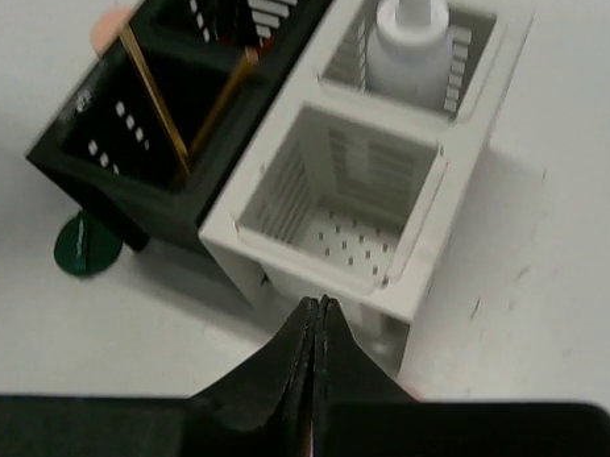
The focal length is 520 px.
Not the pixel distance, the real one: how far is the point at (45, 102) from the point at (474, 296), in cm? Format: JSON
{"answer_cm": 39.7}
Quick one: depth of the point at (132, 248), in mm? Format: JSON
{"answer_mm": 390}
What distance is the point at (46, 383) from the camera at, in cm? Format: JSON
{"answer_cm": 36.2}
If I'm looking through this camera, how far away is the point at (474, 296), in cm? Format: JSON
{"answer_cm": 34.5}
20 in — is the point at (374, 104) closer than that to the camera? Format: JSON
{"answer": true}
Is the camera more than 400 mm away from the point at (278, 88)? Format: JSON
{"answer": false}
